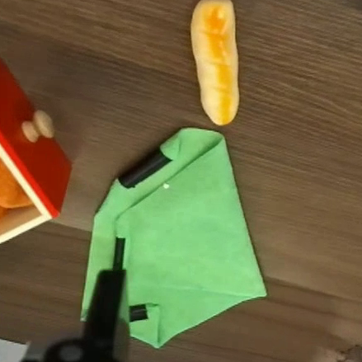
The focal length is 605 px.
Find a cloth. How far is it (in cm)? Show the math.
Position in the image: (192, 232)
Edge pixels: (87, 260), (245, 218)
Size in the image = √((245 - 87)² + (260 - 218)²) = 163 px
True size ≈ 16.4 cm
Distance from the camera = focal length · true size / size in the image = 605 · 16.4 / 163 = 60.9 cm
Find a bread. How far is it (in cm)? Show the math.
Position in the image: (214, 62)
Edge pixels: (196, 62), (237, 59)
Size in the image = √((237 - 196)² + (62 - 59)²) = 41 px
True size ≈ 3.3 cm
Distance from the camera = focal length · true size / size in the image = 605 · 3.3 / 41 = 48.7 cm
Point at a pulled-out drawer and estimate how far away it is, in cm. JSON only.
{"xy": [8, 117], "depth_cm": 45.5}
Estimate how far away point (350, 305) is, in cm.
62.1
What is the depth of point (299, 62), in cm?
48.8
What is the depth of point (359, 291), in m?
0.61
